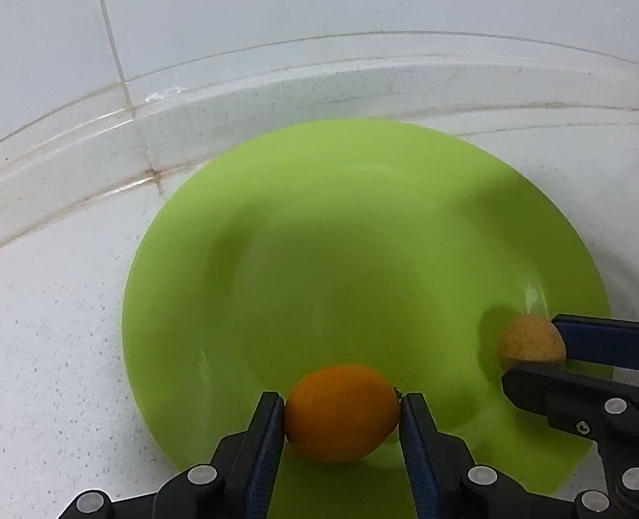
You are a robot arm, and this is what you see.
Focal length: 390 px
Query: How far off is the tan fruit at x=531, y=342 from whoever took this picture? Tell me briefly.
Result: 123mm, roughly.
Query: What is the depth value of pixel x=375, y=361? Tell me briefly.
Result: Roughly 145mm.
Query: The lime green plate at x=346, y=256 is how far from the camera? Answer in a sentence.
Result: It's roughly 176mm from the lens.
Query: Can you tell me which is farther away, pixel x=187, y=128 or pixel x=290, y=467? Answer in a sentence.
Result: Pixel x=187, y=128 is more distant.
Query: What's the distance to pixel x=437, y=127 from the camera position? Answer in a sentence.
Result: The depth is 254mm.
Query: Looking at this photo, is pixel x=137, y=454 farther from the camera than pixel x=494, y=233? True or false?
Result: false
